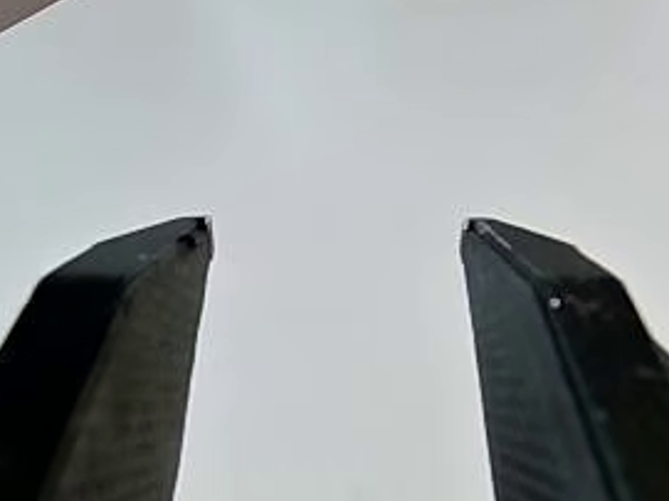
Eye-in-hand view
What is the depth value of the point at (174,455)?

Around 8.3 cm

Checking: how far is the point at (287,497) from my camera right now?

Around 16.5 cm

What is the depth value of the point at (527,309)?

Around 7.2 cm

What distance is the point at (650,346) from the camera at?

Around 6.4 cm

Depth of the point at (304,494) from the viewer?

Around 16.4 cm

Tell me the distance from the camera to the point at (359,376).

Around 18.6 cm

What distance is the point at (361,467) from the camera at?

Around 16.4 cm

